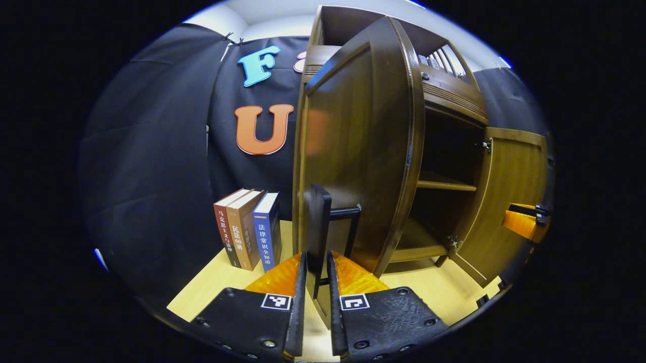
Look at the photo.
Which sits closer to the camera, pixel (218, 207) or pixel (395, 198), in this frame? Return JSON. -> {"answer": "pixel (395, 198)"}
Which of pixel (239, 212) and pixel (458, 179) is at the front, depth-wise? Return JSON. -> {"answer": "pixel (239, 212)"}
Which is further off, pixel (288, 170) or pixel (418, 252)? Return JSON. -> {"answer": "pixel (288, 170)"}
How far does pixel (188, 177) lie from the point of view of this shot, in inches? Return JSON. -> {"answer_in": 21.5}
How far apart are pixel (239, 212) and pixel (188, 177) in real space, point to point, in inches? Return JSON. -> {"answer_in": 18.2}
